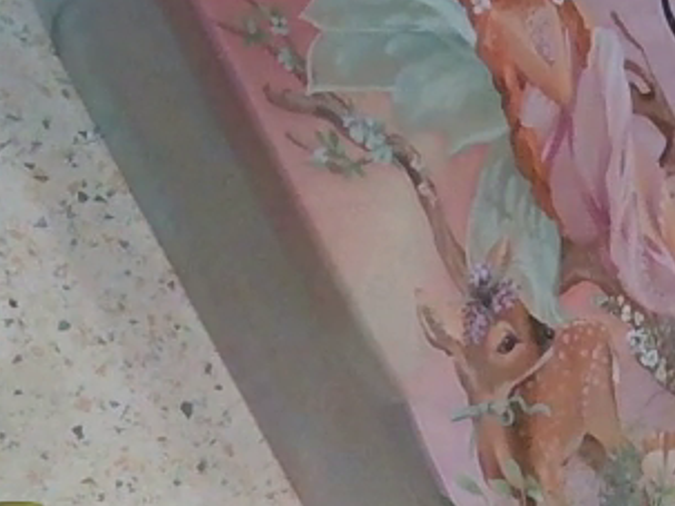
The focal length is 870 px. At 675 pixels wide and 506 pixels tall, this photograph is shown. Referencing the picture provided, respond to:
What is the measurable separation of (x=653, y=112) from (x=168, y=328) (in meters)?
0.138

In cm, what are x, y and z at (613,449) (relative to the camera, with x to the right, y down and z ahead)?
(6.4, 4.6, 19.7)

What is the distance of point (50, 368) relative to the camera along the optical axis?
22.0 cm

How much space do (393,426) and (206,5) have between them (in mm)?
87

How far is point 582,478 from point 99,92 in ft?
0.477

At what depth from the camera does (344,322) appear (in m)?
0.169

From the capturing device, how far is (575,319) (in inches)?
7.60

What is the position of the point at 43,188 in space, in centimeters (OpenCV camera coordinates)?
(-7.2, -1.6, 22.2)

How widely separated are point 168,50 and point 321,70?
0.101 feet

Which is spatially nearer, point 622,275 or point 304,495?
point 622,275

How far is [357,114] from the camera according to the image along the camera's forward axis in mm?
167

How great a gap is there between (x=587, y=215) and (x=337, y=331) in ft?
0.218

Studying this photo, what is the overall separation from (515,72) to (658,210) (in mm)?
56

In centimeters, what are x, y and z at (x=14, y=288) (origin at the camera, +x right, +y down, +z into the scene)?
(-7.7, 0.8, 21.7)

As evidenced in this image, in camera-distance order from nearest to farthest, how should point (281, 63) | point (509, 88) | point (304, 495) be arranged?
1. point (281, 63)
2. point (509, 88)
3. point (304, 495)

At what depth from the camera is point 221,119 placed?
167 mm

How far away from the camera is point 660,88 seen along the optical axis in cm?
21.3

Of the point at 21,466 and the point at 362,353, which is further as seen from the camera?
the point at 21,466

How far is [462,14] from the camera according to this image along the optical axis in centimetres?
18.1

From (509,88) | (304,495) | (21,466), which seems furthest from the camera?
(304,495)

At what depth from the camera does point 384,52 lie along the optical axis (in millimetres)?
171

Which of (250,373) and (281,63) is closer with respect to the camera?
(281,63)

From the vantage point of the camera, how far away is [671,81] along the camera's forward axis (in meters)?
0.215
